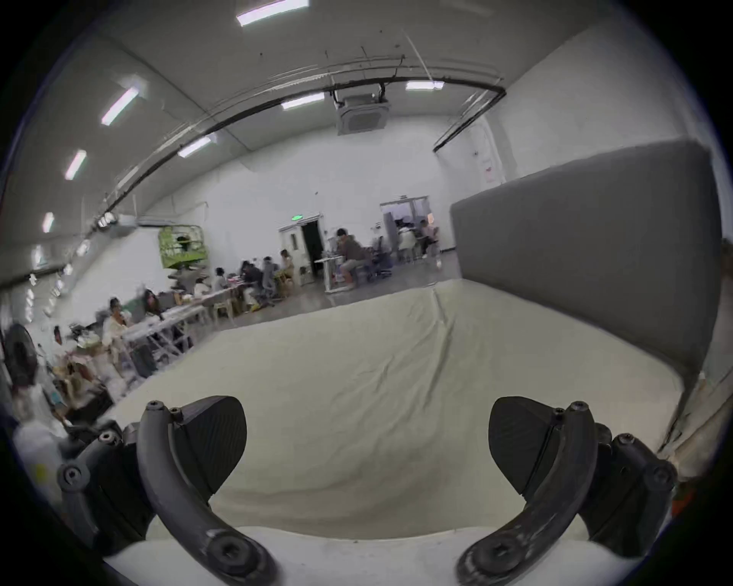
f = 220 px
- estimated 3D distance, the spot at (286, 225) to the spot at (511, 259): 7.11 m.
- further back: the spot at (511, 259) or the spot at (518, 184): The spot at (511, 259).
- the spot at (449, 233) distance to camera: 7.20 m.
- the spot at (316, 446) depth value: 0.37 m.
